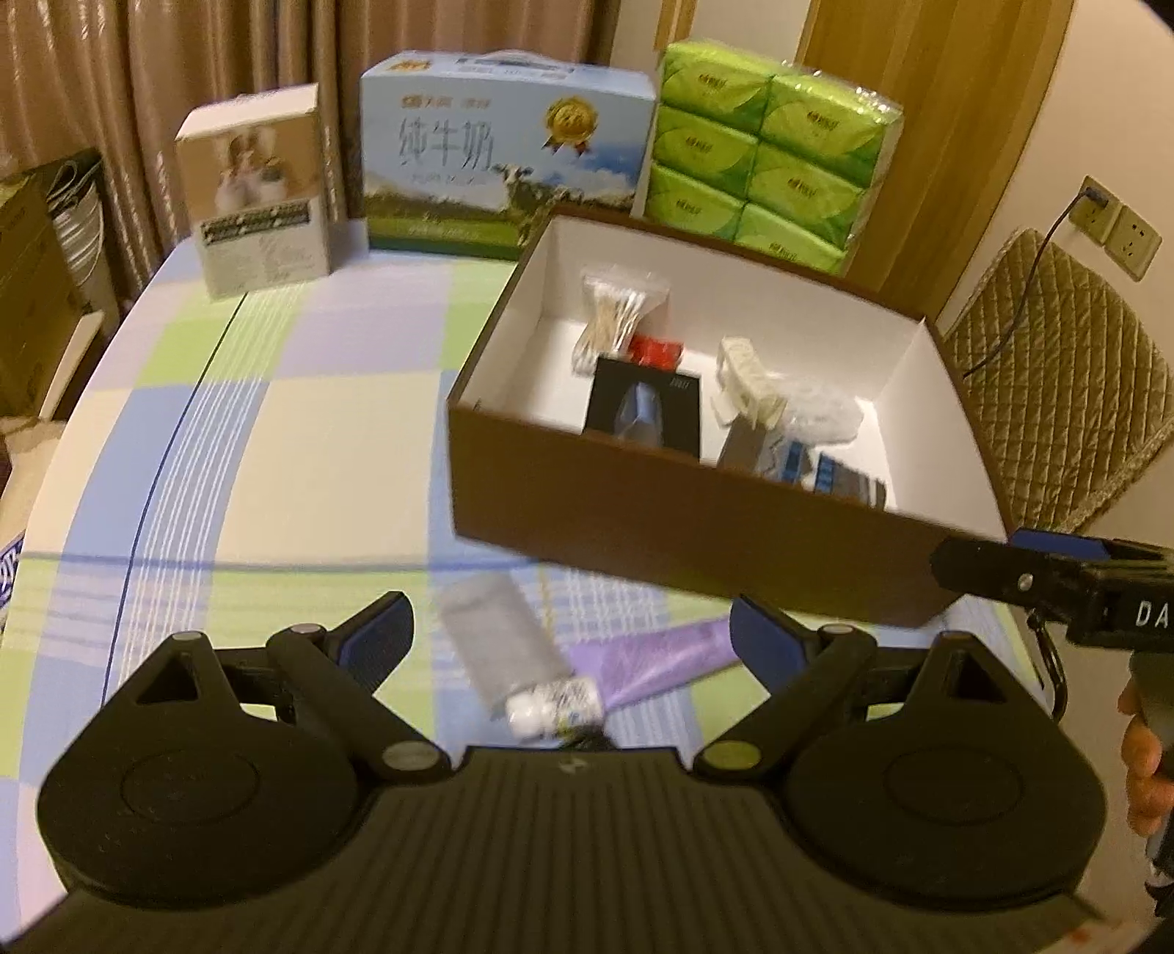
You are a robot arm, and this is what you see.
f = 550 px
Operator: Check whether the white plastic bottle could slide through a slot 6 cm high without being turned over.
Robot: yes
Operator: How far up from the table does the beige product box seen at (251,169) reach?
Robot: ~18.5 cm
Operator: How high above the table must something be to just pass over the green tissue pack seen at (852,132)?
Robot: ~25.7 cm
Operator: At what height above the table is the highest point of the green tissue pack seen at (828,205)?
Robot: ~15.3 cm
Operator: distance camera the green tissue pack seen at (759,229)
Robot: ~56.5 cm
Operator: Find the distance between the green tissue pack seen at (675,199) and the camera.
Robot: ~61.0 cm
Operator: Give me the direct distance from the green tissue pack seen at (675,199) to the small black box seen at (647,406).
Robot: ~38.4 cm
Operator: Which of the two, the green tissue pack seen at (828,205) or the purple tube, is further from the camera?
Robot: the green tissue pack
